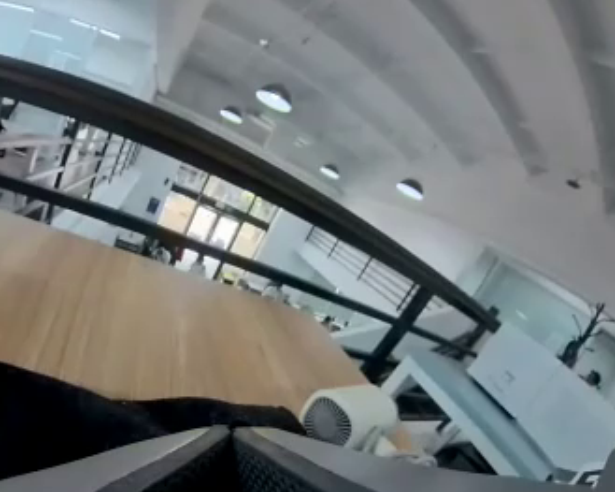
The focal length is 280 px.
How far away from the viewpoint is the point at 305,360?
17.66 inches

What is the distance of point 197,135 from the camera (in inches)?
20.32

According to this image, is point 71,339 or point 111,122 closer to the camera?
point 71,339

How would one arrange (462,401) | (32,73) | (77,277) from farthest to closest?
(462,401), (32,73), (77,277)

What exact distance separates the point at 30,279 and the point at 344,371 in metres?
0.512

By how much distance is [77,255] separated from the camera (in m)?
0.328

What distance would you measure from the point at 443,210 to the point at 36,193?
21.962 feet

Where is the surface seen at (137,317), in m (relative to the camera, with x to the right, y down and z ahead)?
(-0.204, 0.085, 0.294)

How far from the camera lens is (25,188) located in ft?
1.245

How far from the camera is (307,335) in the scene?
1.793 ft

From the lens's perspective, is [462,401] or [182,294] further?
[462,401]

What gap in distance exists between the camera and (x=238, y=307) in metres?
0.489

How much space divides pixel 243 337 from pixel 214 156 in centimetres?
36.2

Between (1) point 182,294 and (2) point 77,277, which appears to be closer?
(2) point 77,277

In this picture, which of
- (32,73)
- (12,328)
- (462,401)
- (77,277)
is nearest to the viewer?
(12,328)

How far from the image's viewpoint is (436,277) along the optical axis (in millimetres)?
1026

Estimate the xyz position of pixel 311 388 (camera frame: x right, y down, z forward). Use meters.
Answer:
(0.013, 0.200, 0.377)

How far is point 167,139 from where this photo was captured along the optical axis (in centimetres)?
48.7

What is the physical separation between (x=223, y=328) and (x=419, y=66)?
4.914m

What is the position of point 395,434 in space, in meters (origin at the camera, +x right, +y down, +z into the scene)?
(0.150, 0.280, 0.388)

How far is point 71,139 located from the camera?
4.104 ft

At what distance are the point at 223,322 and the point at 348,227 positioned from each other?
1.478 ft

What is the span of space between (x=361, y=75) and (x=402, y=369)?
5118 mm
